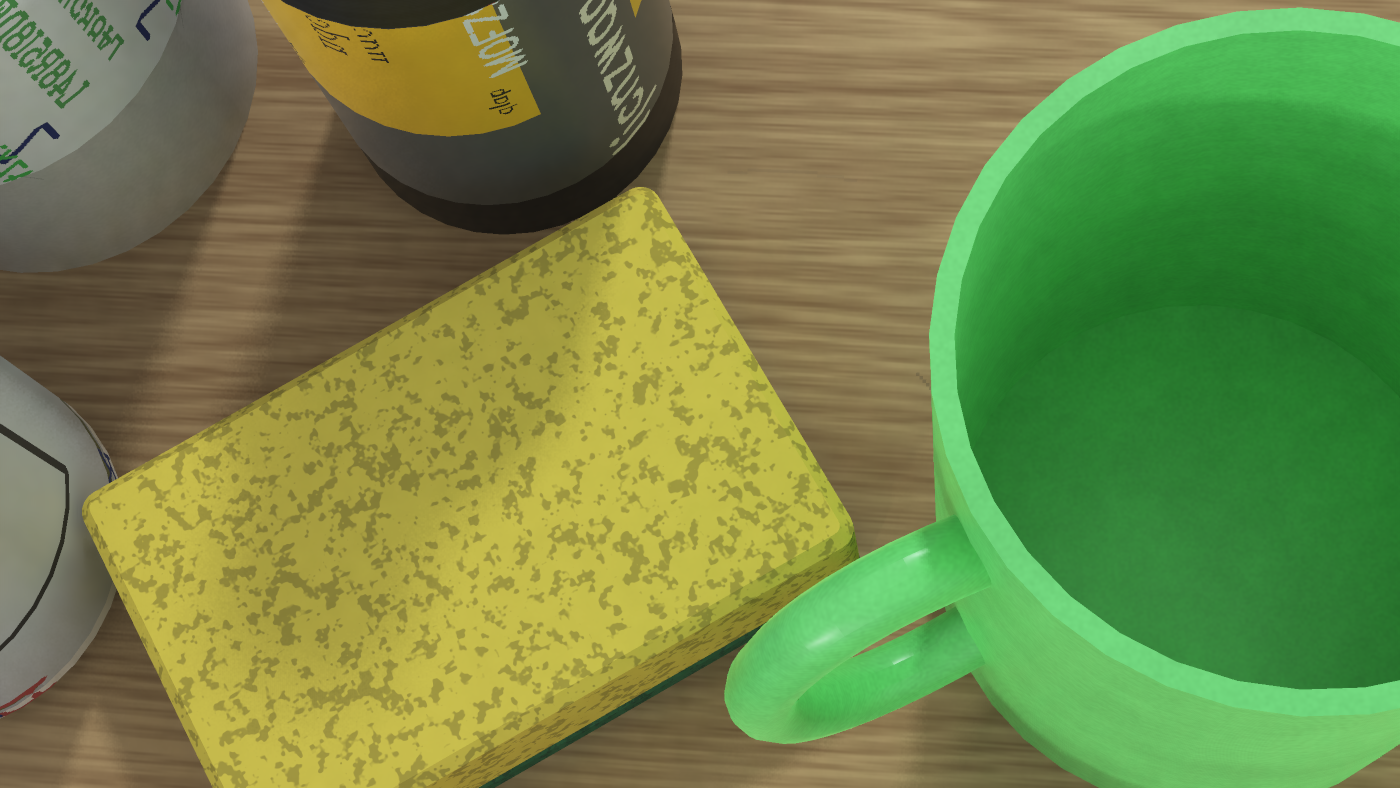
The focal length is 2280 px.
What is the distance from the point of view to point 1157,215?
334 millimetres

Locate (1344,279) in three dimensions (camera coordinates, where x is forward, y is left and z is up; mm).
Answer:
(349, -99, 18)

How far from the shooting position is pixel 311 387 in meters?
0.363

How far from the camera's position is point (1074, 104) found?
276 millimetres

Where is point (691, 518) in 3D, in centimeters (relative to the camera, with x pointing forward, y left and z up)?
(35.0, 0.1, -1.9)

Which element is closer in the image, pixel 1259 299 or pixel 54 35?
pixel 54 35

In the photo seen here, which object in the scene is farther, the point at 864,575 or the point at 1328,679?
the point at 1328,679

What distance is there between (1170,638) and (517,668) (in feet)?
0.343

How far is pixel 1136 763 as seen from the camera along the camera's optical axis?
0.322 metres

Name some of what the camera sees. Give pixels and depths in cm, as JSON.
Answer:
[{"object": "mug", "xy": [1154, 430], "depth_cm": 37.4}]

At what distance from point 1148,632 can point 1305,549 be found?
0.094 feet

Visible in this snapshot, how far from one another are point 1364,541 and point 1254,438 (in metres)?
0.024

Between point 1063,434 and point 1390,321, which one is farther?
point 1063,434

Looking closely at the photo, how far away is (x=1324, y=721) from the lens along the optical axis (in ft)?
0.847

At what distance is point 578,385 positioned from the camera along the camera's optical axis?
358mm

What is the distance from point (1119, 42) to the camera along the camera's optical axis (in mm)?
397

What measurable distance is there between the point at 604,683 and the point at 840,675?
0.121 feet

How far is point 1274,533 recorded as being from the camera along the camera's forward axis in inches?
14.46
